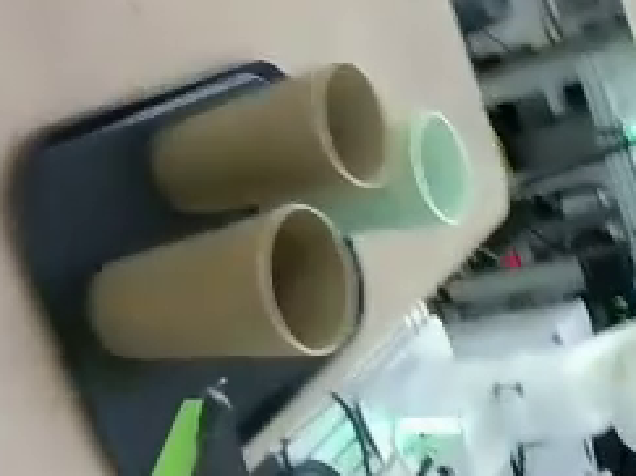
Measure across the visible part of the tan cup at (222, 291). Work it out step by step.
Actual size ≈ 7.4 cm
Edge pixels: (218, 231), (227, 356)
Size in pixels = √((227 - 218)² + (356 - 231)²) = 125 px
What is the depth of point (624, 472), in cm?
248.7
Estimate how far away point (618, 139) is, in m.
2.550
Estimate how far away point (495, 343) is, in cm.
244.2
